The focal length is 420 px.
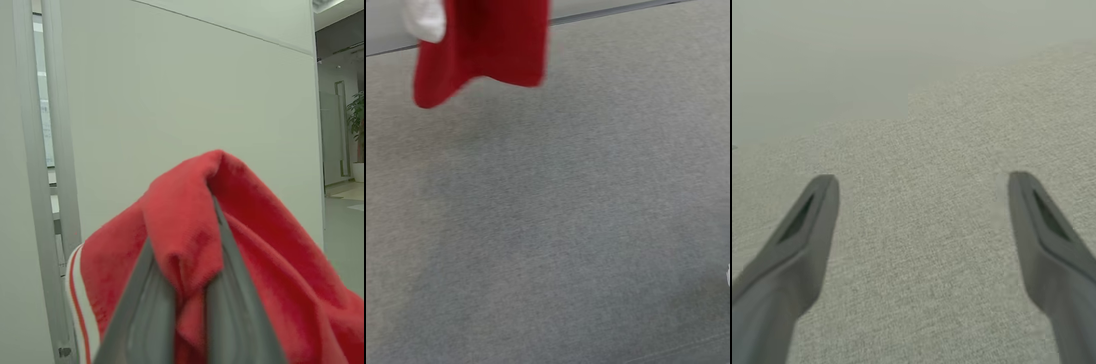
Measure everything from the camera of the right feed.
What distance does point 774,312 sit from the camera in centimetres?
7.4

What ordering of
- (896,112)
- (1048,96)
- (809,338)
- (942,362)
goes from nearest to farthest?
(942,362)
(809,338)
(1048,96)
(896,112)

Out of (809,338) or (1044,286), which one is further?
(809,338)

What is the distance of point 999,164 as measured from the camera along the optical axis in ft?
0.957

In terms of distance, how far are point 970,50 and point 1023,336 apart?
649 mm

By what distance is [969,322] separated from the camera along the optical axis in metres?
0.206

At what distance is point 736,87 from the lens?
695mm

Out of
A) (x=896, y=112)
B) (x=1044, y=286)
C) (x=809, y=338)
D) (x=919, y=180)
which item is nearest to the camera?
(x=1044, y=286)

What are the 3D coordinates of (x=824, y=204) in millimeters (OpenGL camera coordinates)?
(-21, -5, -98)

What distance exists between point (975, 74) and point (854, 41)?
1.078ft

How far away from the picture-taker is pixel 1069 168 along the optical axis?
0.276 metres

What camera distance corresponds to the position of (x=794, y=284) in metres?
0.082

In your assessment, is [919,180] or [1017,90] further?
[1017,90]

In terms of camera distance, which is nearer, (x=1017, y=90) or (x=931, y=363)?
(x=931, y=363)

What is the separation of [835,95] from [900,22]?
0.170 meters

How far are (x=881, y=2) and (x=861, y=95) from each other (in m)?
0.164

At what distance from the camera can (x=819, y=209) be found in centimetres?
9.6

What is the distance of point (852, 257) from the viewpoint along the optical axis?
0.253 meters

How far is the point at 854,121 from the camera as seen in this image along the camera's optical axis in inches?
15.86

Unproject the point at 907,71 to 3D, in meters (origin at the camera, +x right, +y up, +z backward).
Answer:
(-0.012, 0.199, -0.754)

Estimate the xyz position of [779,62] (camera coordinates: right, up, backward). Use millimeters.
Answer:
(-224, 199, -689)

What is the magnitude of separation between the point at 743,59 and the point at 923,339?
613 millimetres

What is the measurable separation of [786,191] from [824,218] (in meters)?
0.242
